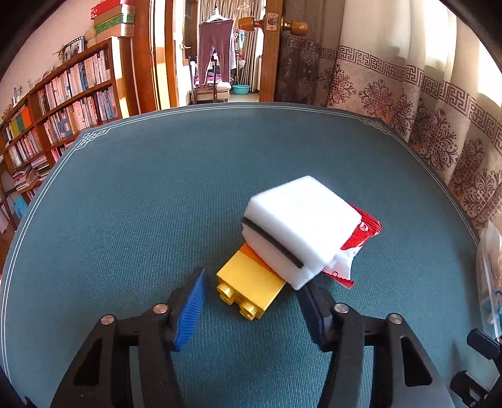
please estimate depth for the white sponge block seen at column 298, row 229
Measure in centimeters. 8.4 centimeters.
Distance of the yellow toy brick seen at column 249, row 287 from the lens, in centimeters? 9.7 centimeters.
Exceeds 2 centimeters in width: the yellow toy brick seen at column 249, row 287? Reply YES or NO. YES.
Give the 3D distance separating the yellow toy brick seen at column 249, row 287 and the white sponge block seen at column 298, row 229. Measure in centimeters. 4.0 centimeters.
